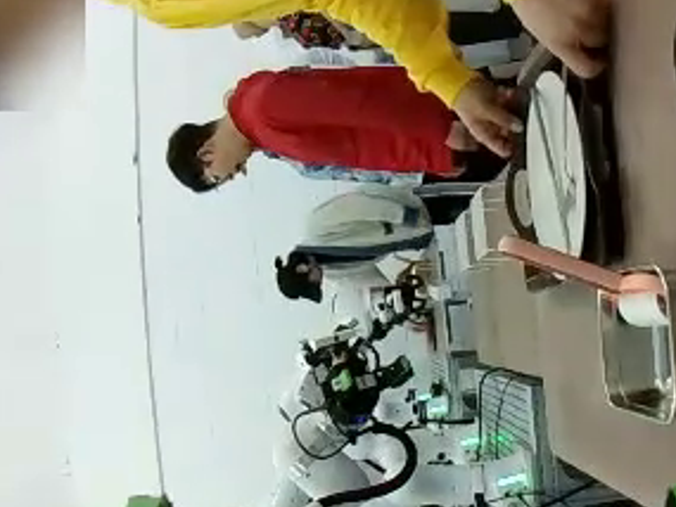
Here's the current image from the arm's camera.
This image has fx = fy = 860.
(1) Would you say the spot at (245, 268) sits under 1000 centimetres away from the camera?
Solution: yes
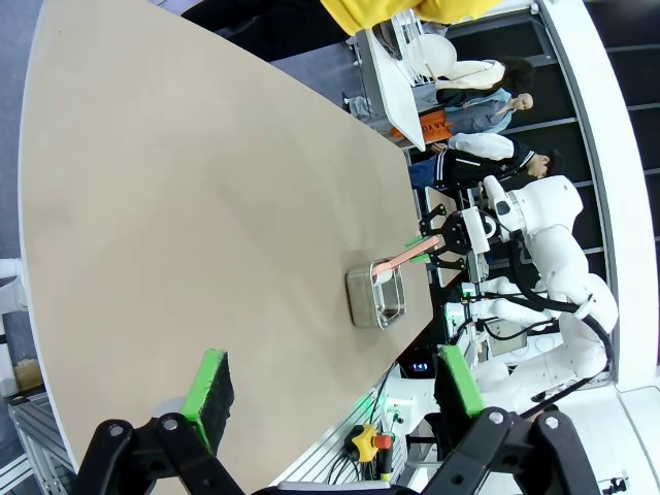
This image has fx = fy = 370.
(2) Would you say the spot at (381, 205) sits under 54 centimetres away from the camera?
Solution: no
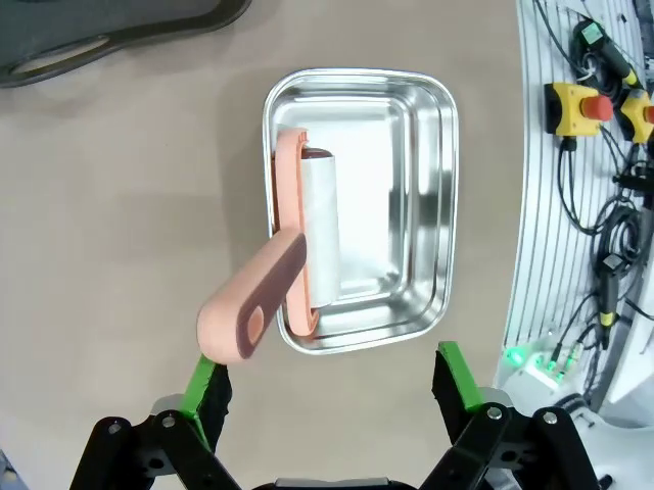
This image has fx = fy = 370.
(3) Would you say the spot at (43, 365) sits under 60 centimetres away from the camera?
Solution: yes
